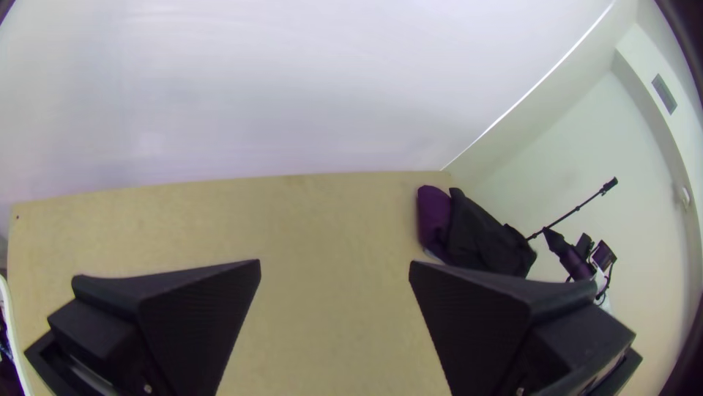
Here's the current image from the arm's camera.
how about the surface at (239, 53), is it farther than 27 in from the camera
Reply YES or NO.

NO

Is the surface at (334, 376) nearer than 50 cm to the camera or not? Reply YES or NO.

YES

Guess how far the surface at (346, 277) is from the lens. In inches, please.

The depth is 17 in.

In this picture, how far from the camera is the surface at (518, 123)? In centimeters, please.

Roughly 102 cm from the viewpoint.

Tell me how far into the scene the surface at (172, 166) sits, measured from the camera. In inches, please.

That's 18 in.

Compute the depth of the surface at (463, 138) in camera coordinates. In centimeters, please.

Looks like 95 cm.

